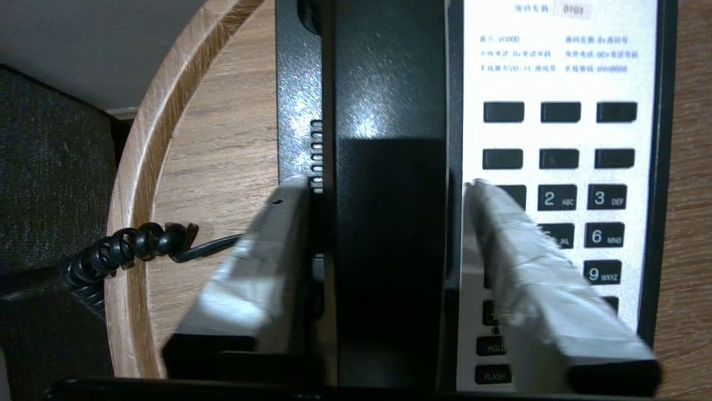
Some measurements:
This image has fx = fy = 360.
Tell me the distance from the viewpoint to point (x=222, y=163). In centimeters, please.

18.9 centimeters.

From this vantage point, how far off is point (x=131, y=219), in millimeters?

176 millimeters.

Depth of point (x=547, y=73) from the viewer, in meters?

0.146 meters.

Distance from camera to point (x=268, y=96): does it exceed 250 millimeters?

No.

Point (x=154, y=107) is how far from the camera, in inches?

7.3 inches.

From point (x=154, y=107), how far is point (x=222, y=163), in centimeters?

4.4 centimeters.

